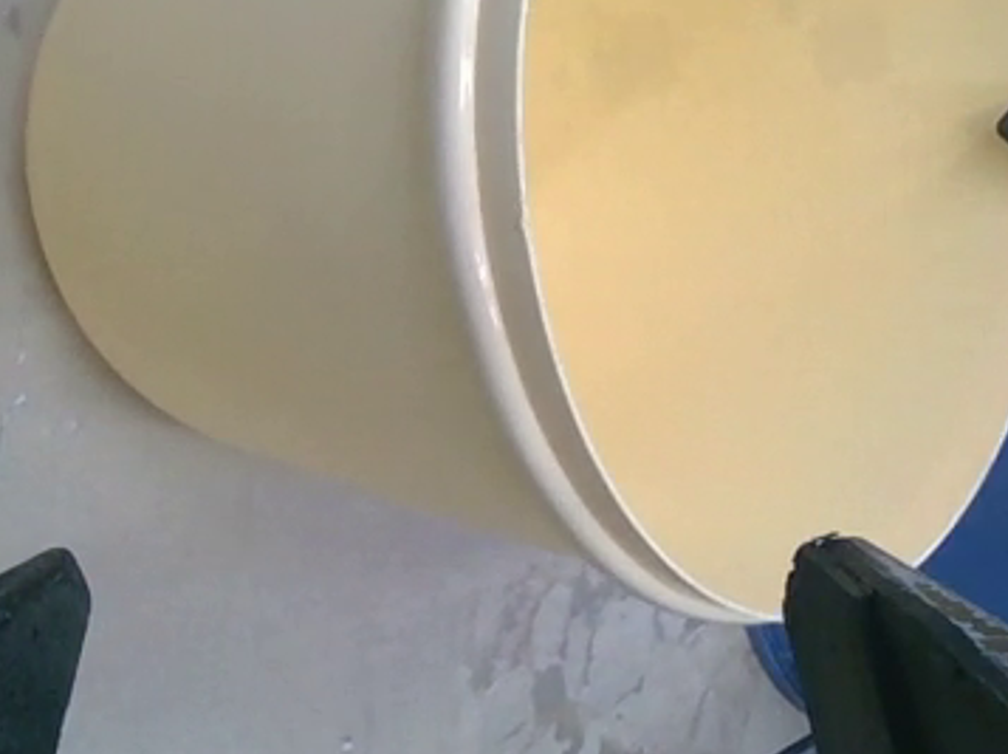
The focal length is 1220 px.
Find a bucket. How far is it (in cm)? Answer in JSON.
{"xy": [439, 151], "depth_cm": 21.9}
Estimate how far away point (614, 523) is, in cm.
24.2
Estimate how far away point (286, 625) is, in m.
0.458
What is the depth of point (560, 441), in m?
0.232
